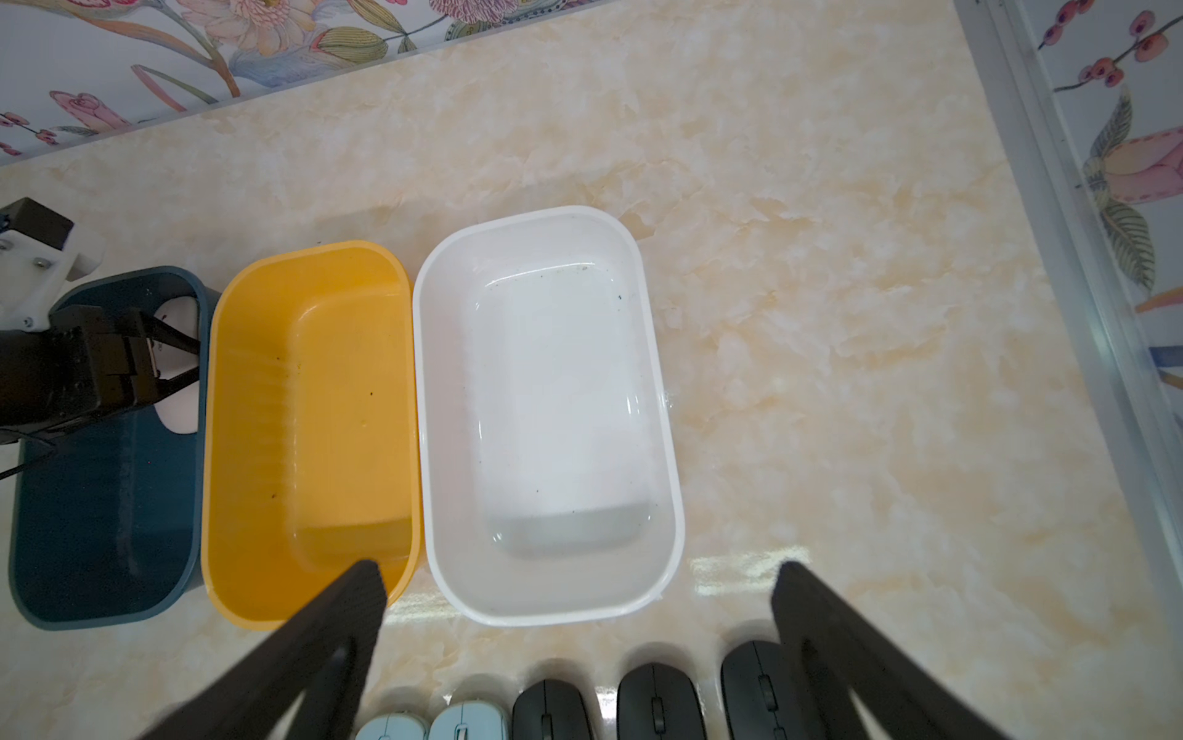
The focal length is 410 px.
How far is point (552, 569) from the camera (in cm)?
30.2
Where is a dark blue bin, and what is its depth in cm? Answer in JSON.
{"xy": [108, 507], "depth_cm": 35.9}
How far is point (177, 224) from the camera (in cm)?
41.7
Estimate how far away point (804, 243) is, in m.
0.32
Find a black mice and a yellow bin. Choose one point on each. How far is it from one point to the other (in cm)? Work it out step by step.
Black mice: at (659, 710), depth ~ 26.5 cm
Yellow bin: at (314, 502), depth ~ 34.4 cm
Gap across the image ~ 28.9 cm
Depth gap = 34.4 - 26.5 = 7.9 cm
Distance = sqrt(gap across the image**2 + depth gap**2) = sqrt(28.9**2 + 7.9**2) = 30.0 cm
